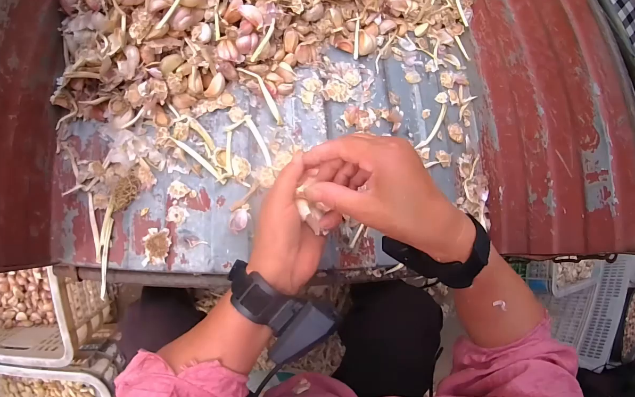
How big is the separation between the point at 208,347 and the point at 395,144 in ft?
0.740

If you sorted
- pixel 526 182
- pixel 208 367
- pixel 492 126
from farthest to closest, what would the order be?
pixel 492 126 > pixel 526 182 > pixel 208 367

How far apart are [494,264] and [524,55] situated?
301mm

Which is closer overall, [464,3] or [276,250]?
[276,250]

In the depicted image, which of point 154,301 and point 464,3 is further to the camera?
point 464,3

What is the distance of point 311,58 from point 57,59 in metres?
0.323

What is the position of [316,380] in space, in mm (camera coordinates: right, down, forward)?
(6, 271, 435)

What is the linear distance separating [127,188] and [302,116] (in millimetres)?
220

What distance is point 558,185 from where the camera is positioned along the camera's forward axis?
1.052 ft

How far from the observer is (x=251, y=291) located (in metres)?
0.259

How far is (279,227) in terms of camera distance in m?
0.264

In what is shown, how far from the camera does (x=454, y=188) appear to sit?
17.25 inches

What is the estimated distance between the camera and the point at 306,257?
28.2 centimetres

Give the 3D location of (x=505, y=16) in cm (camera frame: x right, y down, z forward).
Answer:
(28.9, -25.9, 37.1)

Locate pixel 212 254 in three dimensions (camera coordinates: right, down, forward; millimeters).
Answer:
(-110, 60, 331)

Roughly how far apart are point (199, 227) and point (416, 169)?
0.750 feet

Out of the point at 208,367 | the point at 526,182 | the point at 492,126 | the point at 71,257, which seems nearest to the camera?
the point at 208,367

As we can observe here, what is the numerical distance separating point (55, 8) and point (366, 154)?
1.231ft

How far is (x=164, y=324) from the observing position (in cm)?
30.7

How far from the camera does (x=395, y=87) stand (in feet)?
1.455

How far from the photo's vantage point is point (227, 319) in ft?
0.857

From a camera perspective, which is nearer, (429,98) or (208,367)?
(208,367)

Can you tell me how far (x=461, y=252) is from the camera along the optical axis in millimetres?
234
